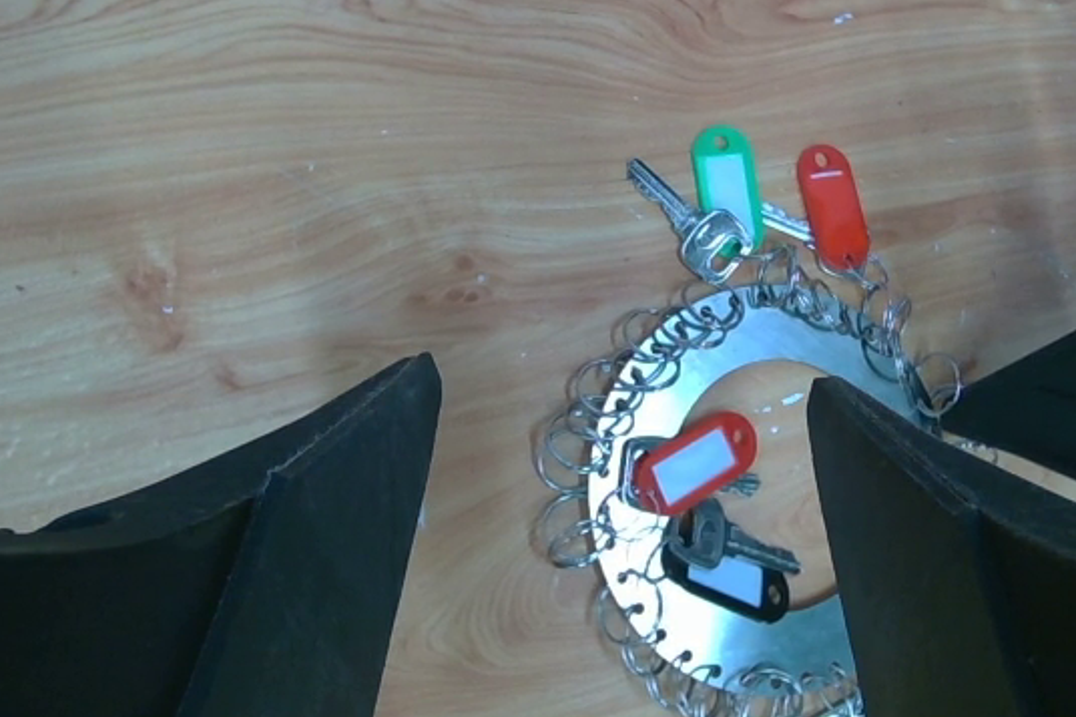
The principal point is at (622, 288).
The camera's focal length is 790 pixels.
Output the position of the key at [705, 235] relative to the camera: x, y, z in centimeters, axes x right, y down, z forward.

2.9, -1.8, 27.8

Assuming the axes x right, y down, z forward, what is the location of the red tag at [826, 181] in centimeters relative to the camera?

7.7, -4.0, 29.6

